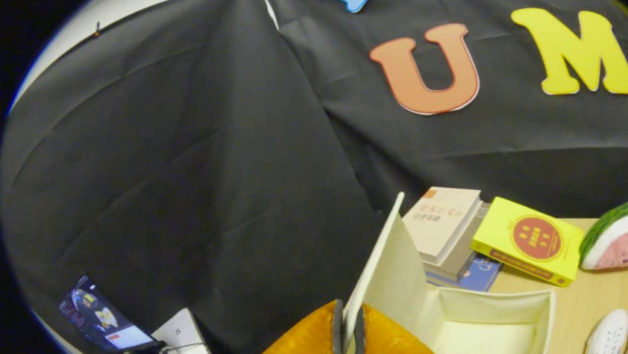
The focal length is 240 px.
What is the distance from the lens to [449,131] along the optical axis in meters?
0.669

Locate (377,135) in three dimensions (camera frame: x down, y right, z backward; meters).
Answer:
(-0.180, 0.229, -0.863)

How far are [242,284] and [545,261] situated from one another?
886mm

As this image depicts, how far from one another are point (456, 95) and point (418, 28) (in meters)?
0.289

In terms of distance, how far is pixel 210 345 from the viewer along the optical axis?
0.642 m

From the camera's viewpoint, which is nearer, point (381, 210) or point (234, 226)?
point (234, 226)

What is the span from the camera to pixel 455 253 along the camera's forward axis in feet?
1.459

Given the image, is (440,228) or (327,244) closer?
(440,228)

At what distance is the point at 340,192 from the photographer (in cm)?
92.9

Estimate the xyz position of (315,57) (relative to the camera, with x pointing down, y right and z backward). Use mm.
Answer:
(-547, -15, -846)

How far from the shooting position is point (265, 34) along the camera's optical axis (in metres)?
0.778

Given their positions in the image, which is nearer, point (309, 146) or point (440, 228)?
point (440, 228)

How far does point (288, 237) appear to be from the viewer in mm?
826

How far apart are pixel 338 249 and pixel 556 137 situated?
2.961 ft

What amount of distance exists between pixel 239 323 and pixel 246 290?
17.2 cm

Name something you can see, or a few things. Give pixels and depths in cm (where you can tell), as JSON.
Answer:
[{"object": "cream storage box", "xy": [513, 318], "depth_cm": 22.6}, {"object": "yellow book", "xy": [532, 241], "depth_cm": 33.0}, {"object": "watermelon-slice plush", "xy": [625, 237]}, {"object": "computer monitor", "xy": [96, 318]}]

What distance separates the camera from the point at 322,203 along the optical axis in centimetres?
89.3

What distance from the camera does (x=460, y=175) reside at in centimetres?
69.7
